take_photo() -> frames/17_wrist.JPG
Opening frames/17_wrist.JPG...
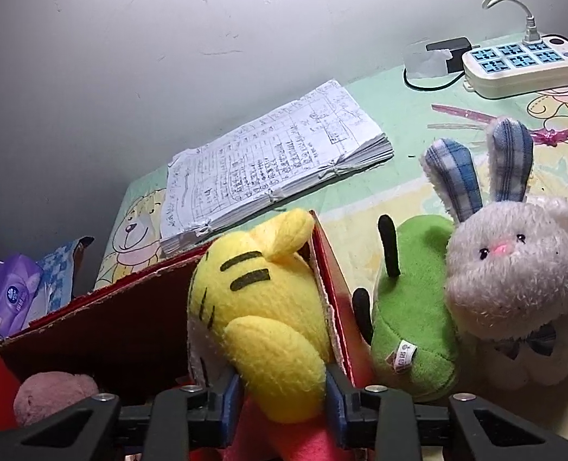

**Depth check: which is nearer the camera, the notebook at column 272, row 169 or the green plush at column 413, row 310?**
the green plush

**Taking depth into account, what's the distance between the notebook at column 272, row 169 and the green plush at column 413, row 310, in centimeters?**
28.2 centimetres

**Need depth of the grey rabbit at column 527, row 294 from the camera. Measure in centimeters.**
16.1 centimetres

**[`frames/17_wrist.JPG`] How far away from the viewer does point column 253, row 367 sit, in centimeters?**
11.8 centimetres

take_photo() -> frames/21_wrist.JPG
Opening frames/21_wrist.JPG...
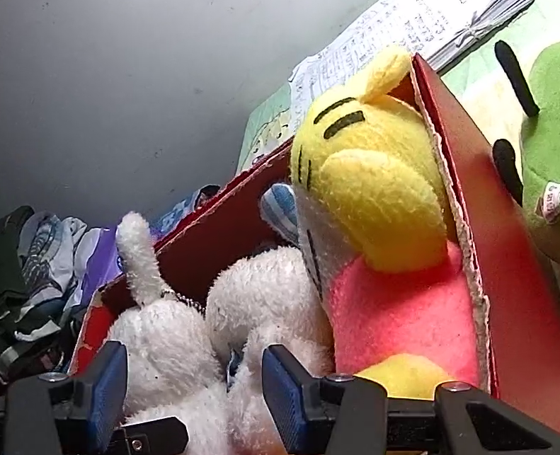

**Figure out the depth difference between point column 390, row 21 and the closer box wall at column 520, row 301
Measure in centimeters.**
37.4 centimetres

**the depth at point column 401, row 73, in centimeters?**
19.3 centimetres

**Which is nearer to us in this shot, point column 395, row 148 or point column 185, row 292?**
point column 395, row 148

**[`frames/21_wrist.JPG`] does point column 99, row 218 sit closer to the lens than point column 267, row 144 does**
no

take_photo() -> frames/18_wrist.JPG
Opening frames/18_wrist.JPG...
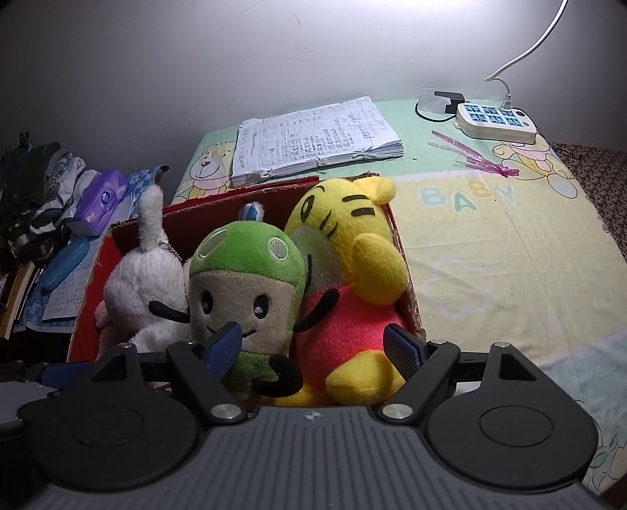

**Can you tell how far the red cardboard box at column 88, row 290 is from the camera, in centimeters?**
21.9 centimetres

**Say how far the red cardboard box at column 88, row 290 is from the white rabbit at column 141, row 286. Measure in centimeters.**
10.1 centimetres

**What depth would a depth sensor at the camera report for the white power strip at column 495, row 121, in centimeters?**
43.5 centimetres

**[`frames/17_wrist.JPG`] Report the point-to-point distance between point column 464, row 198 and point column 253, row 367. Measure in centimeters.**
15.6 centimetres

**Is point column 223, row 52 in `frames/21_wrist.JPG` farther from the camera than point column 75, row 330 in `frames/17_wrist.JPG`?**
yes

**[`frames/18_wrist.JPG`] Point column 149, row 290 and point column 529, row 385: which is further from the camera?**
point column 149, row 290

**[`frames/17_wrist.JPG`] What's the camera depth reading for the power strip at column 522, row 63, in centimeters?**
41.2 centimetres

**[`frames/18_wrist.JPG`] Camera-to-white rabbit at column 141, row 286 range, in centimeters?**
18.4 centimetres

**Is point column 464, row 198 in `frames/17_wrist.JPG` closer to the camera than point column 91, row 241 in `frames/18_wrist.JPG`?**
yes

